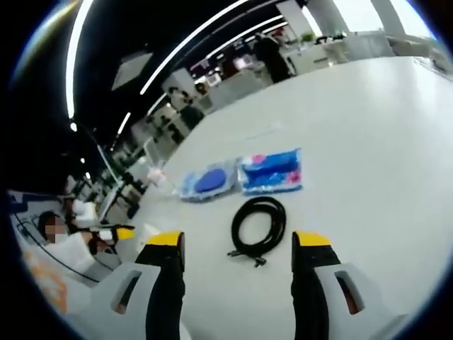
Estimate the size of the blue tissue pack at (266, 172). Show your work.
True size ≈ 13.2 cm
Opposite edges: (238, 177), (301, 168)
Apparent size = √((301 − 238)² + (177 − 168)²) = 64 px
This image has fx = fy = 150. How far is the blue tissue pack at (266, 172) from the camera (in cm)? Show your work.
Depth = focal length × true size / apparent size = 150 × 13.2 / 64 = 30.9 cm
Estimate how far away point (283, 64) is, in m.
2.11
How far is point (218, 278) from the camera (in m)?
0.20
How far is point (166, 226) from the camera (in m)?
0.39
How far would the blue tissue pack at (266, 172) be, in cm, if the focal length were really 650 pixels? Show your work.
Depth = focal length × true size / apparent size = 650 × 13.2 / 64 = 134.1 cm
